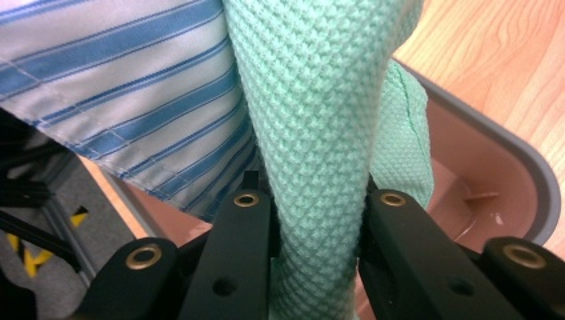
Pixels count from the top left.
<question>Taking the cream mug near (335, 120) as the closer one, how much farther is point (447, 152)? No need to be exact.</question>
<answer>Cream mug not found</answer>
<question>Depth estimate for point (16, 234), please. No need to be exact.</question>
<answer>Approximately 112 cm</answer>
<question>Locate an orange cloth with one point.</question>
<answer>No orange cloth in view</answer>
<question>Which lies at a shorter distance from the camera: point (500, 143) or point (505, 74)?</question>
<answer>Point (500, 143)</answer>
